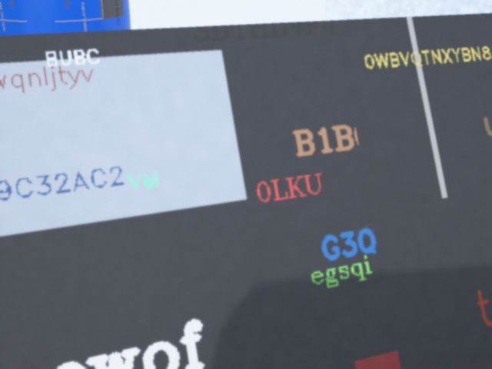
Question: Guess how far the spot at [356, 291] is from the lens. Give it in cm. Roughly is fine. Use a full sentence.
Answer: From where the picture was taken, the spot at [356, 291] is about 10 centimetres away.

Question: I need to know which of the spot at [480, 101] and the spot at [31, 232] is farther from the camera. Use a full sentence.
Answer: Seen from the camera, of the spot at [480, 101] and the spot at [31, 232] the further one is the spot at [480, 101].

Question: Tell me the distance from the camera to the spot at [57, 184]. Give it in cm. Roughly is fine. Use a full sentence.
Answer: In camera coordinates, the spot at [57, 184] has a depth of 9 centimetres.

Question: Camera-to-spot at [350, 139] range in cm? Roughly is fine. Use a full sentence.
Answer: From the viewpoint of this photo, the spot at [350, 139] is 10 centimetres away.

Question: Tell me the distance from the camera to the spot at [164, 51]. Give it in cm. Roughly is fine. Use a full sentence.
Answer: The z-distance from the camera to the spot at [164, 51] is 9 centimetres.

